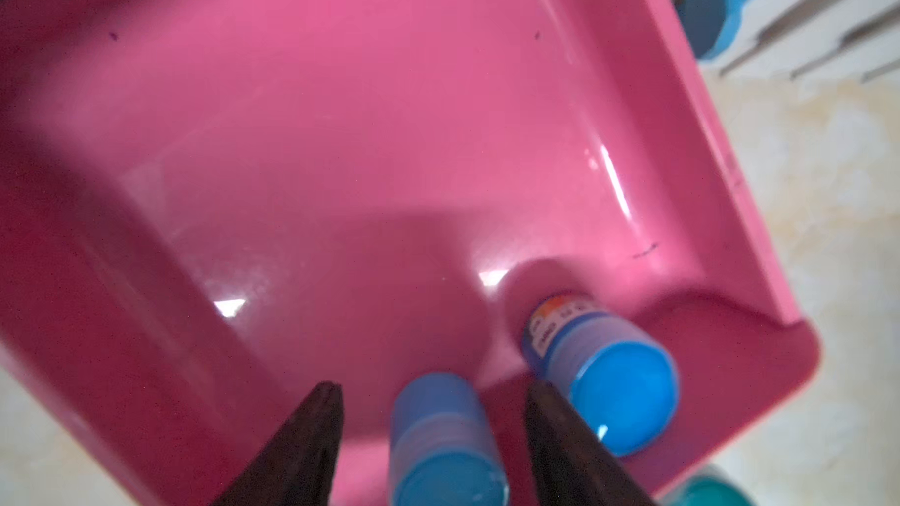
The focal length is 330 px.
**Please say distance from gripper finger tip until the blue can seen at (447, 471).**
0.6 in

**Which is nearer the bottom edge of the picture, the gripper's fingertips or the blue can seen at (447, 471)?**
the blue can seen at (447, 471)

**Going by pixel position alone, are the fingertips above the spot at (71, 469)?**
yes

